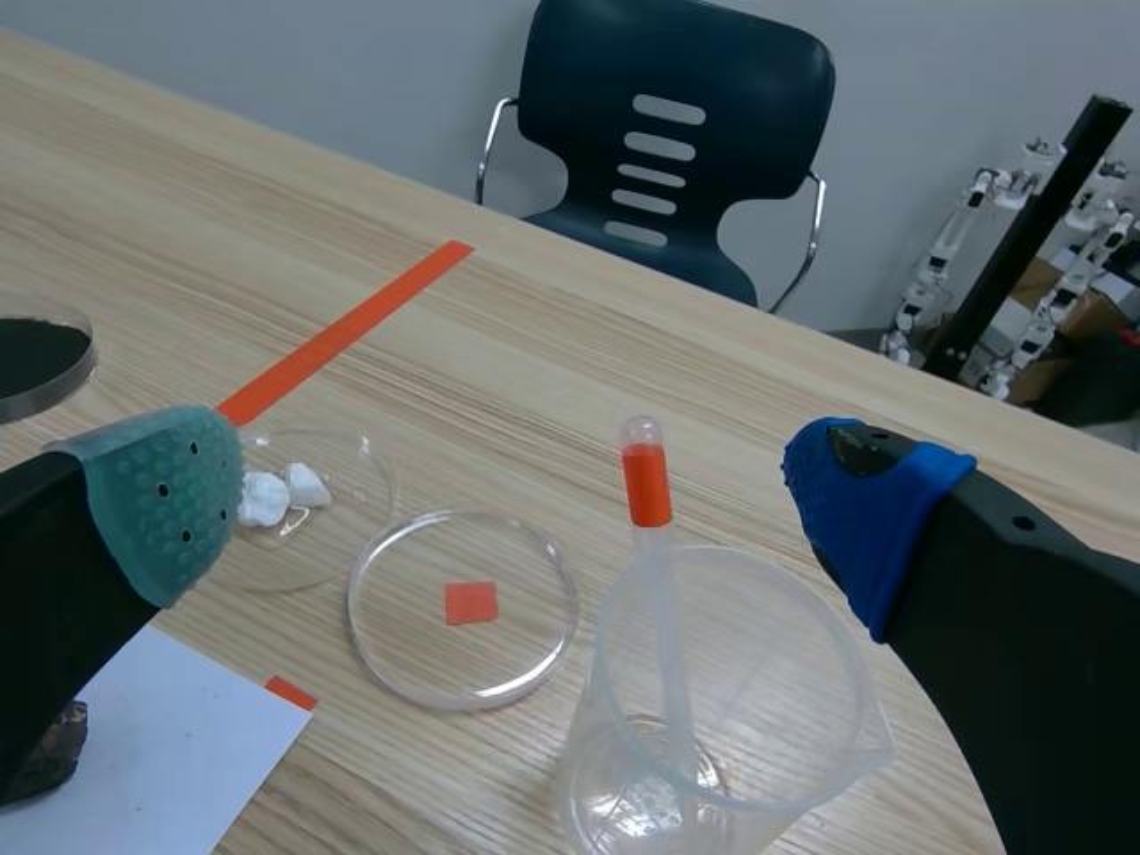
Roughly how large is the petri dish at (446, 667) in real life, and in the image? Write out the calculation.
Physical span ≈ 9.3 cm
Opposite edges: (348, 610), (578, 610)
Span in the image = 578 − 348 = 230 px
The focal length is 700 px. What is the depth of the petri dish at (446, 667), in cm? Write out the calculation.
Depth = focal length × physical span / span in the image = 700 × 9.3 / 230 = 28.3 cm
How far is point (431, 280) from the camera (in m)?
0.459
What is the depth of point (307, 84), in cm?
109.2
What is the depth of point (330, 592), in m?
0.278
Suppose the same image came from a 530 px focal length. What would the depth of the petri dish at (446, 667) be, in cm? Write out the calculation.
Depth = focal length × physical span / span in the image = 530 × 9.3 / 230 = 21.4 cm
